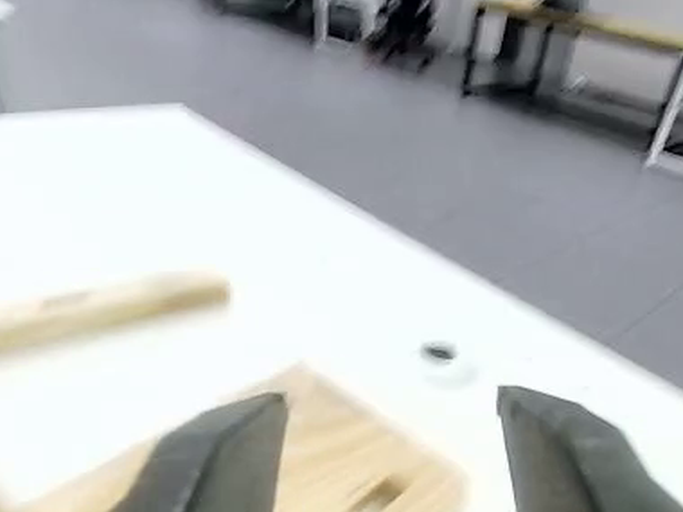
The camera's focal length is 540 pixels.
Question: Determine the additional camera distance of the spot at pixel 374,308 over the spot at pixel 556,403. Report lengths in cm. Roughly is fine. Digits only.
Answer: 39

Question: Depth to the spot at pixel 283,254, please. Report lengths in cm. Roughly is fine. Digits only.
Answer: 55

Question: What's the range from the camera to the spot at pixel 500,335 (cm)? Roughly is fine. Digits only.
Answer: 44

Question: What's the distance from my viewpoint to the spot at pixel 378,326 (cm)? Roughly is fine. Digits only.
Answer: 45

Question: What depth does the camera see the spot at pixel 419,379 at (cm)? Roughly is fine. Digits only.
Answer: 39

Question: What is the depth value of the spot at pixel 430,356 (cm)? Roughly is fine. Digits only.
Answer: 41

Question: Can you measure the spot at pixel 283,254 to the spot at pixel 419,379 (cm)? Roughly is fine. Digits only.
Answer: 22

